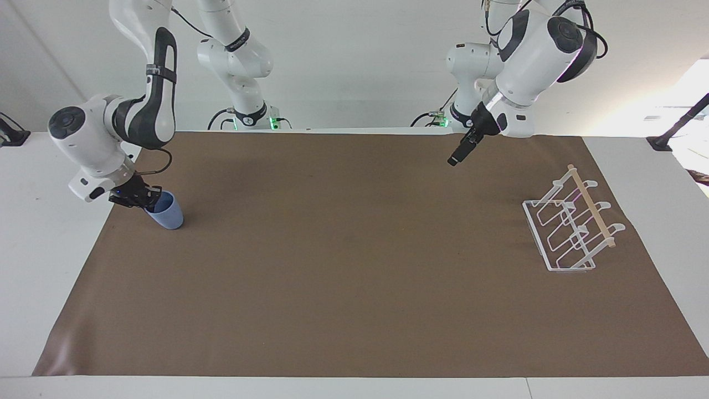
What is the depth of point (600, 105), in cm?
196.0
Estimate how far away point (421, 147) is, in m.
1.212
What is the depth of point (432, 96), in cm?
189.2
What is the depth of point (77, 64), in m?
1.642
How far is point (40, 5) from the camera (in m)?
1.423
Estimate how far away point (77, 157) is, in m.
0.682
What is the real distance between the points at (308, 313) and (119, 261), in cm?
54.7
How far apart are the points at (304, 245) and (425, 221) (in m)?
0.367
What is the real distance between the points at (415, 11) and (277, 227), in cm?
115.2
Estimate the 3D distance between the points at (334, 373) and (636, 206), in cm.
106.3
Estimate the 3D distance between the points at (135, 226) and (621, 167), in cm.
159.6
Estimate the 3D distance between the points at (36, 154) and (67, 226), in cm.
36.6
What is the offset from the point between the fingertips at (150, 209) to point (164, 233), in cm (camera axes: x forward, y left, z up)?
3.6, -1.8, -7.0
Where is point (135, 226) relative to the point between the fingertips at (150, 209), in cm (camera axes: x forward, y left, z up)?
4.8, 7.4, -5.0
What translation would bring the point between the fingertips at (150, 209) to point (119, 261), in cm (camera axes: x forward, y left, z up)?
-1.6, 7.6, -14.3
